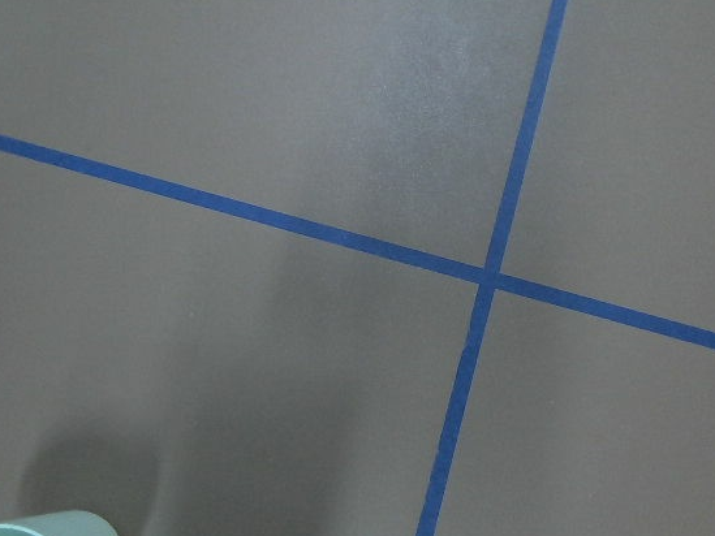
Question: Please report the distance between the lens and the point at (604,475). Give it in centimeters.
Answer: Around 35.4 centimeters.

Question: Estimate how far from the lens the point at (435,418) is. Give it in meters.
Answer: I'd estimate 0.358 meters.

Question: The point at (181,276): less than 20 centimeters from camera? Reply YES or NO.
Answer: NO

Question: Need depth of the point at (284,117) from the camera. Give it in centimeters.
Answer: About 39.1 centimeters from the camera.

